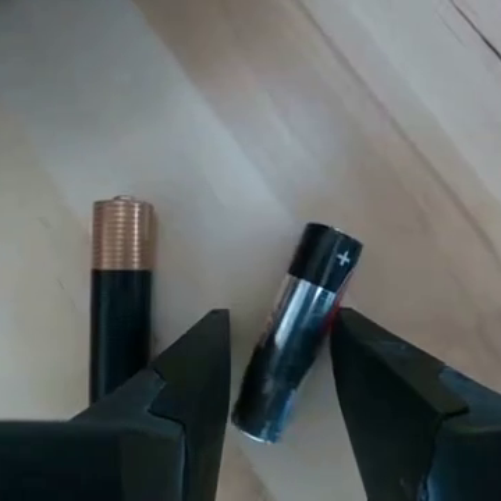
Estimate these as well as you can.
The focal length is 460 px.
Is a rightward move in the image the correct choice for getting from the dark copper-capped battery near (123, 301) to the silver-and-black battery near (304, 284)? Yes
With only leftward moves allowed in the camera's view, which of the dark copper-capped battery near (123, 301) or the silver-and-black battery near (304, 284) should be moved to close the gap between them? The silver-and-black battery
